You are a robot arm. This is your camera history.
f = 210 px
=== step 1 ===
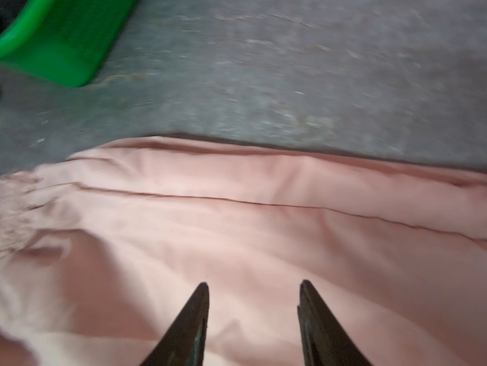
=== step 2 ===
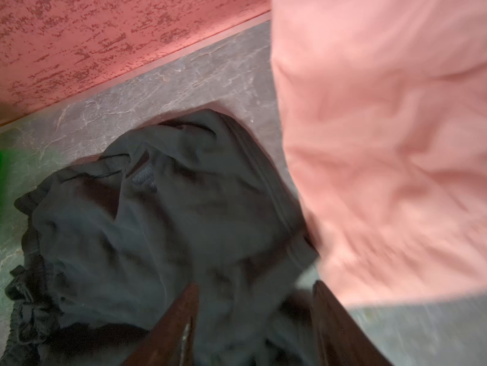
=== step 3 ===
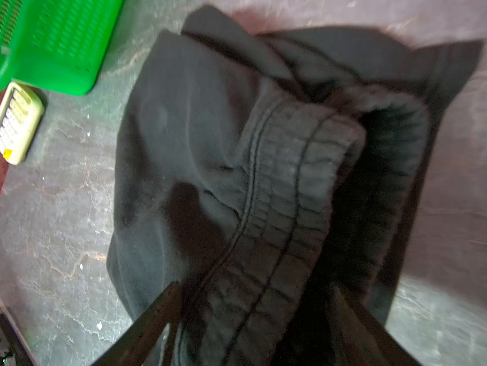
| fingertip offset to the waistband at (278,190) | Right by 1.4 centimetres, up by 4.0 centimetres, forward by 2.0 centimetres |
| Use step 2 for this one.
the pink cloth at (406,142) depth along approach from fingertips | 11.7 centimetres |
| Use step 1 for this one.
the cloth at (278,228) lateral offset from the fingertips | Right by 2.4 centimetres |
